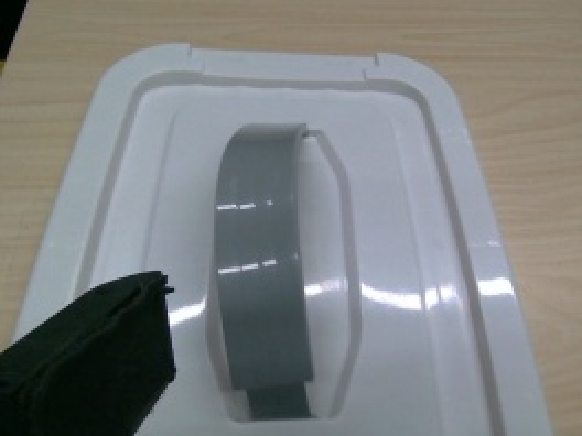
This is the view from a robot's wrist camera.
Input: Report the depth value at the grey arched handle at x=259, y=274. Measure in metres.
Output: 0.136 metres.
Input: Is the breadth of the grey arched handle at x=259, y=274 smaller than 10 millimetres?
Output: No.
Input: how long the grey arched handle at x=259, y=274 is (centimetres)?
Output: 10.0 centimetres.
